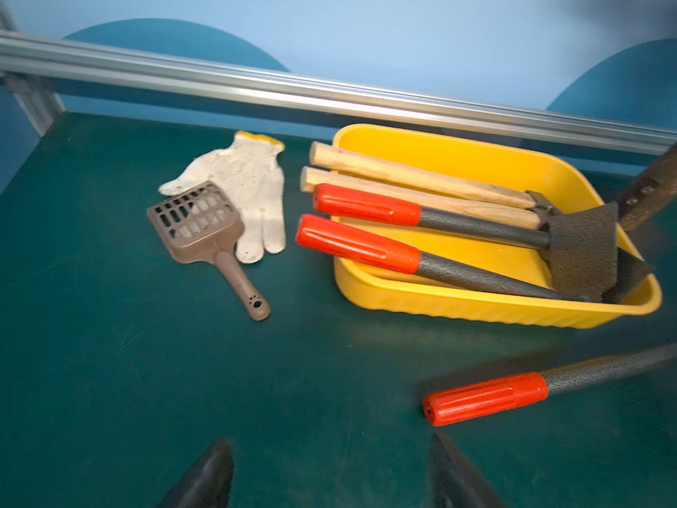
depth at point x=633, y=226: 0.464 m
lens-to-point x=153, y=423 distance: 0.224 m
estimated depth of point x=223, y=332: 0.276 m
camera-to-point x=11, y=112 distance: 0.381 m
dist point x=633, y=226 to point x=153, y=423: 0.664 m
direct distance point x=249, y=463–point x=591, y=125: 0.631 m
